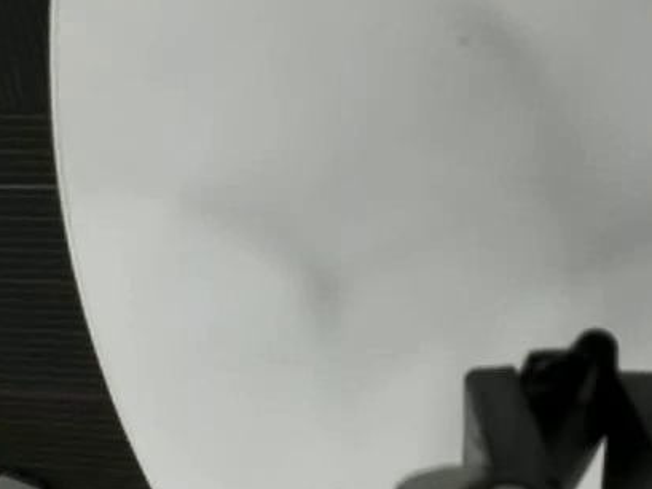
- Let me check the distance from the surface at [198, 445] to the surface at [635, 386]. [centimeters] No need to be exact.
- The straight-line distance between the surface at [198, 445] and the surface at [635, 386] is 22 cm.
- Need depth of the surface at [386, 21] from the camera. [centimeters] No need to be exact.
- Measured from the camera, the surface at [386, 21] is 28 cm away.
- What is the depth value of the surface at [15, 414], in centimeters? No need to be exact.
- The camera sees the surface at [15, 414] at a depth of 135 cm.
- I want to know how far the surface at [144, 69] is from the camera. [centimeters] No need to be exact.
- The surface at [144, 69] appears at a camera distance of 31 cm.
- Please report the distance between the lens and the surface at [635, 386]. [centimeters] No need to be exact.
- From the lens, the surface at [635, 386] is about 16 cm away.
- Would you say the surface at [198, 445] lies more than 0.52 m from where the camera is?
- no
